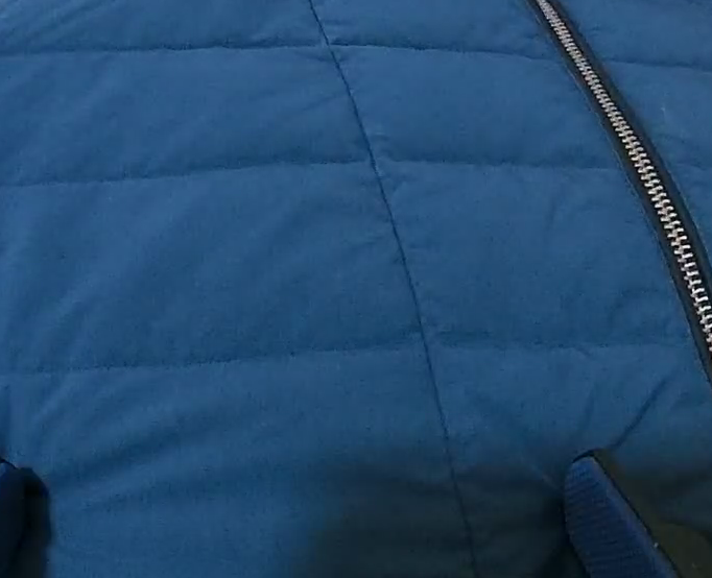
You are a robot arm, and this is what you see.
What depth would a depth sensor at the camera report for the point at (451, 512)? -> 4.2 inches
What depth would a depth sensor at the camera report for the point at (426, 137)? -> 6.5 inches
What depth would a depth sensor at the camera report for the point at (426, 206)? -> 5.9 inches
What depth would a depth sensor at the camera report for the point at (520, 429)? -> 4.6 inches
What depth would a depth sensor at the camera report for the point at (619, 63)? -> 7.9 inches
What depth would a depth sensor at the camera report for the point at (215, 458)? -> 4.3 inches
